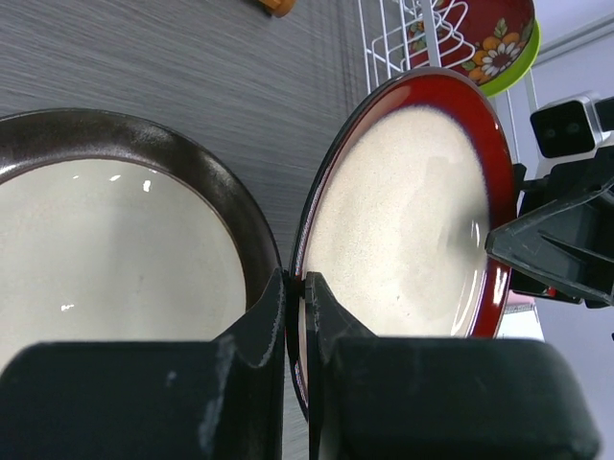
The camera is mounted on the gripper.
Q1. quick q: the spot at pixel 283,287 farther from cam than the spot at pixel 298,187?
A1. no

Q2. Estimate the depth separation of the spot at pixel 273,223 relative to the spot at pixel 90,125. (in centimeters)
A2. 11.7 centimeters

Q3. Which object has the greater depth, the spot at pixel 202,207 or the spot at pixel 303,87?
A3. the spot at pixel 303,87

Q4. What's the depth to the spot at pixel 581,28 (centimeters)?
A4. 74.2 centimeters

